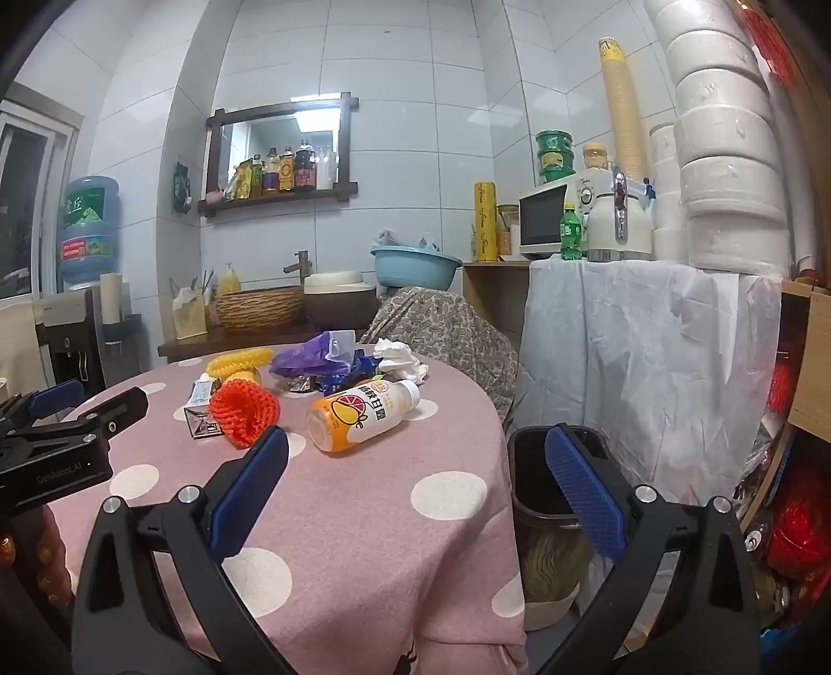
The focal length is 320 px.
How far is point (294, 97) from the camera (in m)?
1.161
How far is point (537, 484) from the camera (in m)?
0.662
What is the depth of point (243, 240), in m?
1.269
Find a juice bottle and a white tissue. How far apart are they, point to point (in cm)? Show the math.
Juice bottle: pixel (342, 420), depth ≈ 30.4 cm
White tissue: pixel (396, 357), depth ≈ 51.0 cm
Offset in the image plane ≈ 6.5 cm
Depth offset = 51.0 − 30.4 = 20.6 cm
Distance = √(offset in the image plane² + depth offset²) = √(6.5² + 20.6²) = 21.6 cm
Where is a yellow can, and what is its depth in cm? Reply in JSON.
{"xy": [483, 190], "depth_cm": 124.4}
